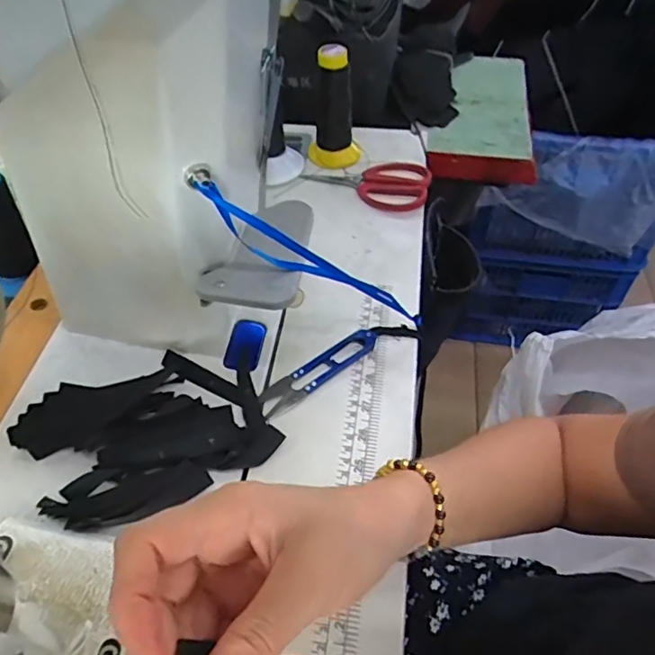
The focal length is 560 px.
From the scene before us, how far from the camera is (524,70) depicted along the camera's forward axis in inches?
41.67

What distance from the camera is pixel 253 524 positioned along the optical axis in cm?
20.2

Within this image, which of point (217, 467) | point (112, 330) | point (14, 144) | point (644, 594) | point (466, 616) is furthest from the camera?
point (466, 616)

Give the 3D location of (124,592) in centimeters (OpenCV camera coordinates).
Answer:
(-6.4, 8.4, 17.6)

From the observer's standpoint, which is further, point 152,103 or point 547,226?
point 547,226

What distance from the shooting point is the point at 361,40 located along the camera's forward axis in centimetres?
68.5

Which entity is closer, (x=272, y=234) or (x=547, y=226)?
(x=272, y=234)

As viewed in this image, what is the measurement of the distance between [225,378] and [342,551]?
0.864ft

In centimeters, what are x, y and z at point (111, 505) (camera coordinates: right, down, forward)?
(-14.3, 11.7, 36.7)

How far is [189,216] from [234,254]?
0.051 metres

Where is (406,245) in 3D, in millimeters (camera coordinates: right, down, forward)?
(80, -84, 565)

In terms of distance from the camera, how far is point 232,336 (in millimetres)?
484

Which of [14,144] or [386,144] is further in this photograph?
[386,144]

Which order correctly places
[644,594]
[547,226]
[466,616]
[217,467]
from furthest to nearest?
[547,226], [466,616], [217,467], [644,594]

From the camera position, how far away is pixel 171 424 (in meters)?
0.403

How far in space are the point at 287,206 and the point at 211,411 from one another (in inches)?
6.96

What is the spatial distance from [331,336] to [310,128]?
34.2 centimetres

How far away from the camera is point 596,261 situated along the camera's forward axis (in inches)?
55.54

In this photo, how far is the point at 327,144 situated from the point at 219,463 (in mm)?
429

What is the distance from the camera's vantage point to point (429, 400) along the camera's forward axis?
1.848 m

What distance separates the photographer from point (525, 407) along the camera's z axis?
2.487 ft

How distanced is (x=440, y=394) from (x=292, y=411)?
1474mm

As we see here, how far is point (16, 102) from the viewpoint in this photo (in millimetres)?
294
